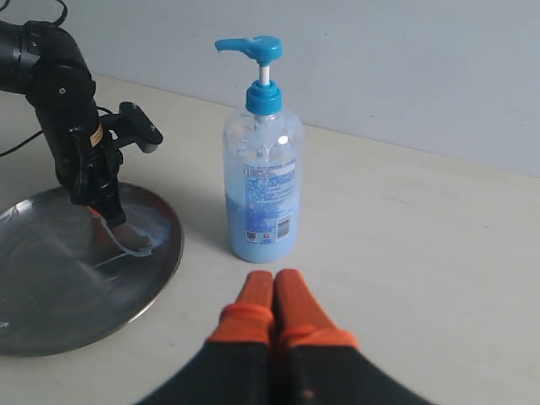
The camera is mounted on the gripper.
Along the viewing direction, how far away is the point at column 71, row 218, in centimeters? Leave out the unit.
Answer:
56.2
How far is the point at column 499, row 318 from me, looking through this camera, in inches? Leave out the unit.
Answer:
18.0
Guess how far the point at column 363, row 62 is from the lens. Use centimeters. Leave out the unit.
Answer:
64.1
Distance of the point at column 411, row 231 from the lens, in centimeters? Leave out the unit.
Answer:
55.4
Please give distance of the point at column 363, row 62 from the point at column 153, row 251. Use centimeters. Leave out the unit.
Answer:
41.4
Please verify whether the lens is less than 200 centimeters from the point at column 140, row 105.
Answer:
Yes
